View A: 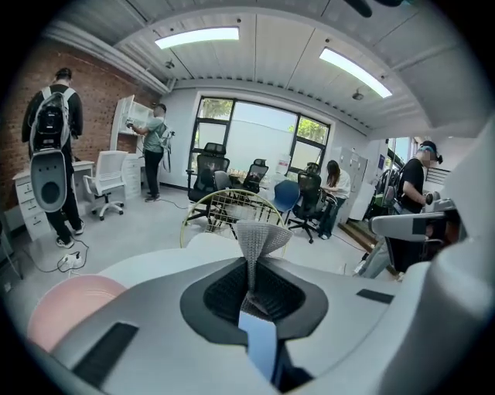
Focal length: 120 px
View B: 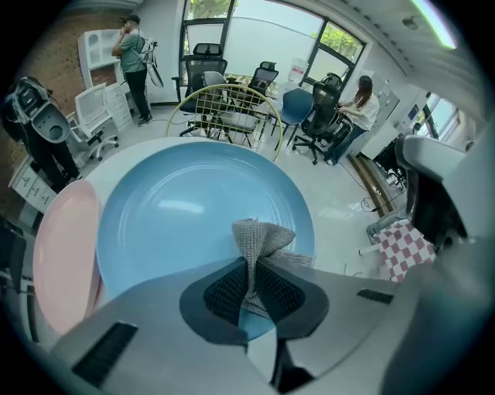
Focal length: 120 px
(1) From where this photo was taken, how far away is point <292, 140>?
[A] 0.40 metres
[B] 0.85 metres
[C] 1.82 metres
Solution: [C]
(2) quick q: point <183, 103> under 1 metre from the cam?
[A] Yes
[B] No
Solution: [A]
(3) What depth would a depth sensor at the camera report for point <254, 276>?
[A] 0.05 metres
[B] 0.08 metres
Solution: [B]
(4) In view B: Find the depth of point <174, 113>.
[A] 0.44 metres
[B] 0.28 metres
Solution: [A]
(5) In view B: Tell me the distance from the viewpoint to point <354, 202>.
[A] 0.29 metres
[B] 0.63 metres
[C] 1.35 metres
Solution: [C]
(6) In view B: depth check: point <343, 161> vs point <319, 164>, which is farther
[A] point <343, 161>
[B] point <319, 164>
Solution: [A]
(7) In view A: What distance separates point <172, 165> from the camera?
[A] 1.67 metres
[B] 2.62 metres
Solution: [B]
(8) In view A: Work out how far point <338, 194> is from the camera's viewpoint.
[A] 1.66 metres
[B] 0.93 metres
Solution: [A]
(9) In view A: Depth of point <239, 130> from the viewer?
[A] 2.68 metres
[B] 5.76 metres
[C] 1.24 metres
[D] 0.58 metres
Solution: [A]
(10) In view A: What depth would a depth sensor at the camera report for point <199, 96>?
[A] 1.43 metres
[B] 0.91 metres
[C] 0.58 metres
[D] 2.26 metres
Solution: [D]
